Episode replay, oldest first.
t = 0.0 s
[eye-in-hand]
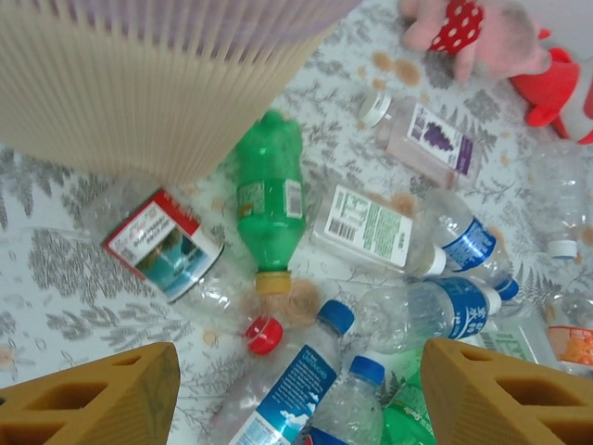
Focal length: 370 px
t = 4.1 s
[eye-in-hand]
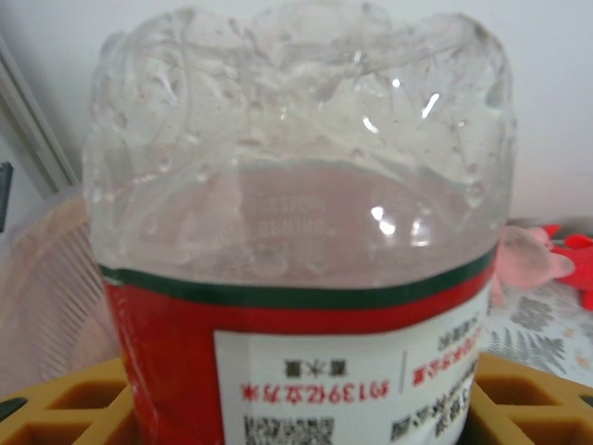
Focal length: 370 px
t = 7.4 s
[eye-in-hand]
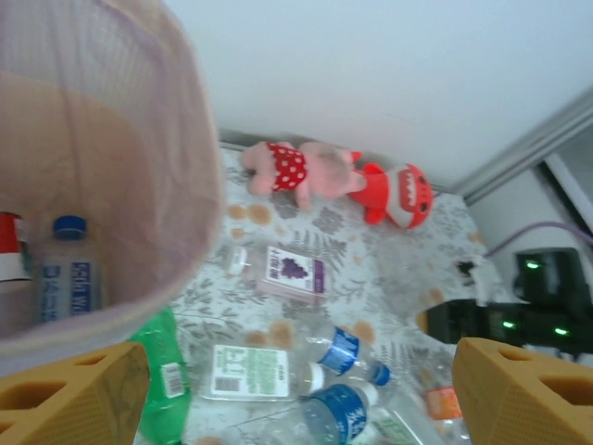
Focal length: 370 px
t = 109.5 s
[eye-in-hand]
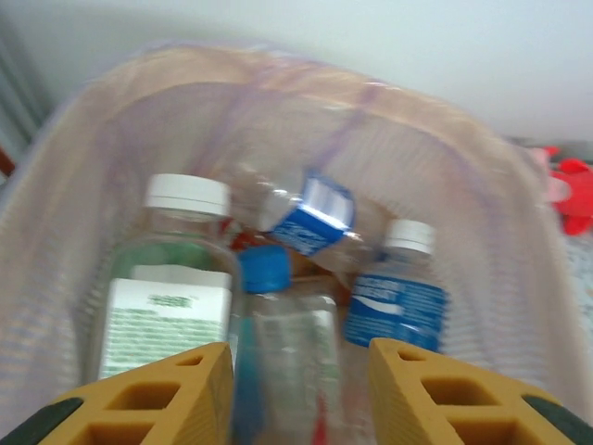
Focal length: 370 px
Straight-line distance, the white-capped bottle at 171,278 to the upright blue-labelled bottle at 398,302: 13.6 cm.
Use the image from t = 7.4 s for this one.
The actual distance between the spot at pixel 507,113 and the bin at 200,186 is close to 80.7 cm.
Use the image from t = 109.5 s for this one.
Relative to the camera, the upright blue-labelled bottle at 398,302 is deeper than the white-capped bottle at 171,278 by 5.4 cm.
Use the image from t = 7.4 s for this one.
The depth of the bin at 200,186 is 20.6 cm.
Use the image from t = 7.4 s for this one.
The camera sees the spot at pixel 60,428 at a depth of 6.2 cm.
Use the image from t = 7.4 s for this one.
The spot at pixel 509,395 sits 7.0 cm from the camera.
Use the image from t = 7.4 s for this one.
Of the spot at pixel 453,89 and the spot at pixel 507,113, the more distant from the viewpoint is the spot at pixel 507,113.
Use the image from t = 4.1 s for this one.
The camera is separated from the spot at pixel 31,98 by 41.7 cm.
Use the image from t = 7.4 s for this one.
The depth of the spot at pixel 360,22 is 51.9 cm.
